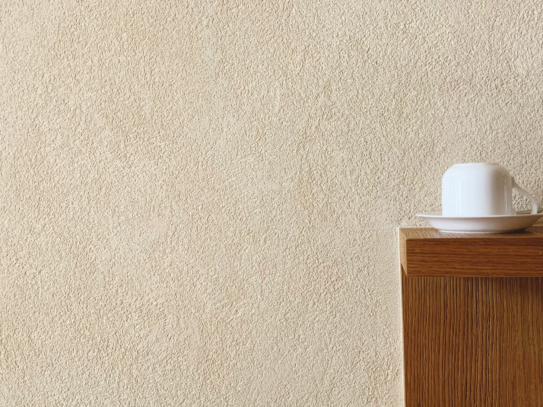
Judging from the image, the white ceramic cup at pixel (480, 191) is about 10.2 cm long.
